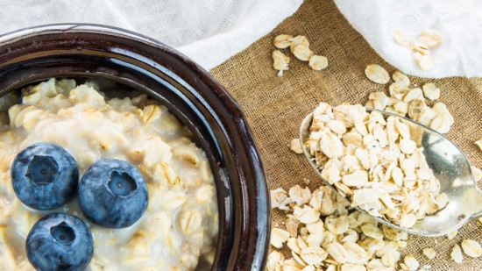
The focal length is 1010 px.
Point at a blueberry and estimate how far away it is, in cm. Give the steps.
Location: (113, 194)
Endpoints: (87, 170), (139, 217)
Size in pixels = sqrt((139 - 87)^2 + (217 - 170)^2) = 70 px
Physical size ≈ 1.6 cm
Depth = focal length * physical size / size in pixels = 1010 * 1.6 / 70 = 23.1 cm
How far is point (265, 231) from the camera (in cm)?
25.0
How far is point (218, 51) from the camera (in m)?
0.299
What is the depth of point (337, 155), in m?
0.295
